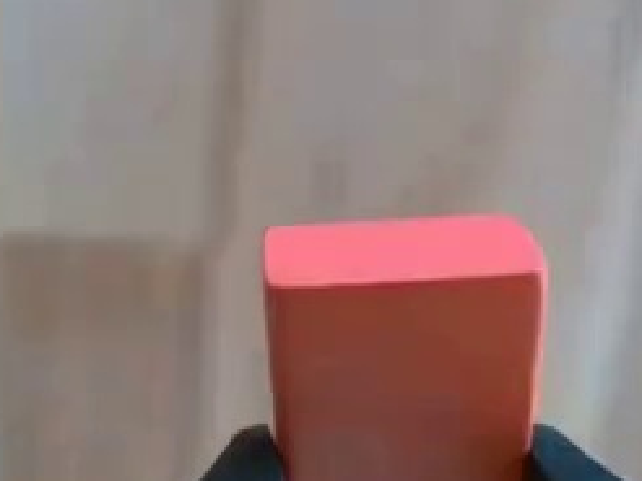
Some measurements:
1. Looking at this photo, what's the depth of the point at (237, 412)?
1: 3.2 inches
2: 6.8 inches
2
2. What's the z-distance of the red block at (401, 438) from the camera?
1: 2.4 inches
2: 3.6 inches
2
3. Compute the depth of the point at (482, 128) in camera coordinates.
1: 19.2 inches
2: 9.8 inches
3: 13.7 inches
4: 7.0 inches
4
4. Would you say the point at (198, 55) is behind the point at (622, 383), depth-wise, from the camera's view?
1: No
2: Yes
1
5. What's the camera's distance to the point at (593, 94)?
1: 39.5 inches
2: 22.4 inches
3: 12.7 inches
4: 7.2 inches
4
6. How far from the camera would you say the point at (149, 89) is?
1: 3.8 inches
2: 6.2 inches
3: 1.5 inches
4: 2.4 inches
2
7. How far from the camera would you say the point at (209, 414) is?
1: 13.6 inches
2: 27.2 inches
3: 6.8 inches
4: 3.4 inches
3
